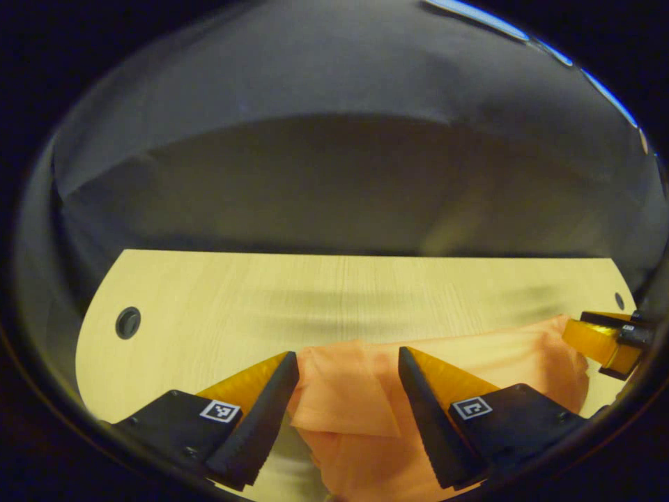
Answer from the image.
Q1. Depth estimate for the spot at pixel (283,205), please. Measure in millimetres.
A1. Depth: 231 mm.

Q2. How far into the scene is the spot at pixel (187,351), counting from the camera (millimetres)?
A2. Roughly 178 mm.

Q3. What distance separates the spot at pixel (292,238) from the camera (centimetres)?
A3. I'd estimate 26.5 cm.

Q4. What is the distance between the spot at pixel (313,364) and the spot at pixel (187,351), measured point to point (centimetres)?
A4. My estimate is 14.1 cm.

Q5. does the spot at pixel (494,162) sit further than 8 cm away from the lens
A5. yep

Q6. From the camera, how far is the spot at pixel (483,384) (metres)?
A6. Roughly 0.071 m.

